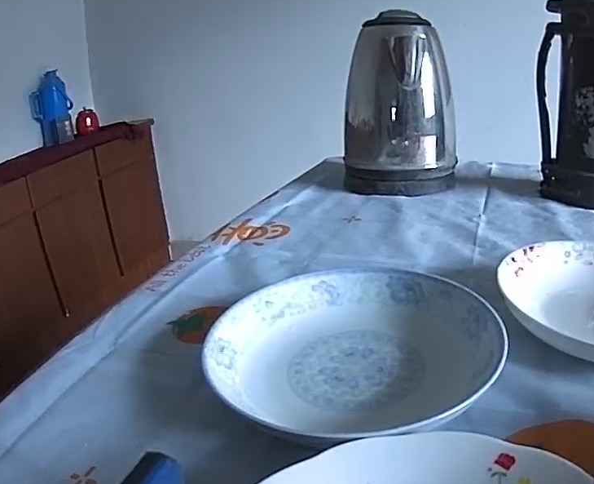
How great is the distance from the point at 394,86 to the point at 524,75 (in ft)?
4.371

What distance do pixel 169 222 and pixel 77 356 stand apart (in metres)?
2.383

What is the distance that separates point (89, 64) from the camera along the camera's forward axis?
99.60 inches

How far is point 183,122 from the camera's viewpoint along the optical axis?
94.25 inches

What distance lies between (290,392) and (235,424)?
37mm

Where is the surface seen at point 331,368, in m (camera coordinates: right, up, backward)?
(0.020, -0.077, -0.297)

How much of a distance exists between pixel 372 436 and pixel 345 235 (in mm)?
332

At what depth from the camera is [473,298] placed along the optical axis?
0.300m

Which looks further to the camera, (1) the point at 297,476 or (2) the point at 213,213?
(2) the point at 213,213

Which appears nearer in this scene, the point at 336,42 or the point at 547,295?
the point at 547,295

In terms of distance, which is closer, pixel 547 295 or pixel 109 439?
pixel 109 439

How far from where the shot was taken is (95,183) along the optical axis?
2155mm

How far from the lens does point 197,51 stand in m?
2.216

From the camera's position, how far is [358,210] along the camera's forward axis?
0.594m

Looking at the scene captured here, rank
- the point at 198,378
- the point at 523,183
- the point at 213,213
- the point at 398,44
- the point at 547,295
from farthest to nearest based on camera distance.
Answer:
the point at 213,213, the point at 523,183, the point at 398,44, the point at 547,295, the point at 198,378

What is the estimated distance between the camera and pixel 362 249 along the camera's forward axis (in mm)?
479

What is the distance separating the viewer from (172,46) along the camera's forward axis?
2.265 metres

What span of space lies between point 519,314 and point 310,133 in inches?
75.35

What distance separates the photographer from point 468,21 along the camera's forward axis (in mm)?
1678

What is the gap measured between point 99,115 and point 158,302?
2554 millimetres

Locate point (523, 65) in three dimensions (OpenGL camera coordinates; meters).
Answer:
(0.807, 0.686, -1.645)

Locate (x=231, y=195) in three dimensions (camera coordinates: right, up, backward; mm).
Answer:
(-321, 229, -2424)

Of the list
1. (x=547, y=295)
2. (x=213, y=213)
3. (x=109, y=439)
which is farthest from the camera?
(x=213, y=213)
